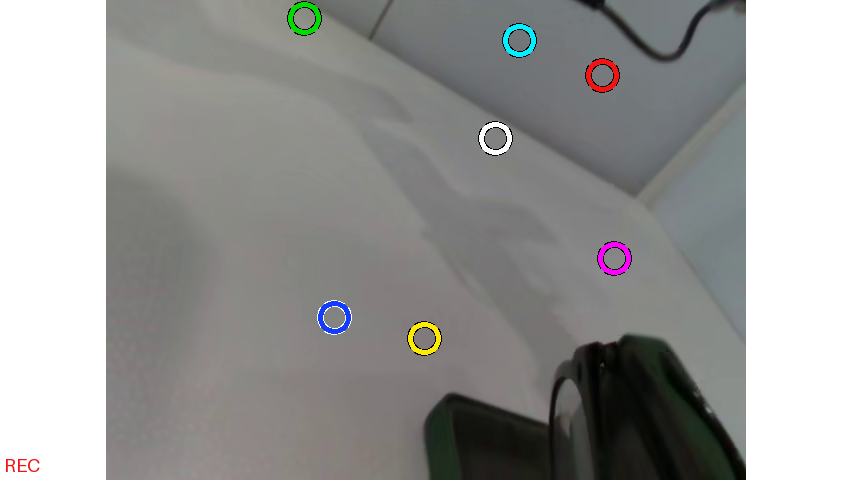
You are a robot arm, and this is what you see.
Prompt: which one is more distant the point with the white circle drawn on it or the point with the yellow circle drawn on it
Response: the point with the white circle drawn on it

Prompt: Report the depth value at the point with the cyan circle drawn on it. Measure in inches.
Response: roughly 21.3 inches

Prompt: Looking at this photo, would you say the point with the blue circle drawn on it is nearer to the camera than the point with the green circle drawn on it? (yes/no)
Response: yes

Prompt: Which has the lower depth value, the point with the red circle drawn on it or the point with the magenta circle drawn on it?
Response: the point with the magenta circle drawn on it

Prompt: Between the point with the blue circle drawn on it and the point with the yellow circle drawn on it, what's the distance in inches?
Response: roughly 1.8 inches

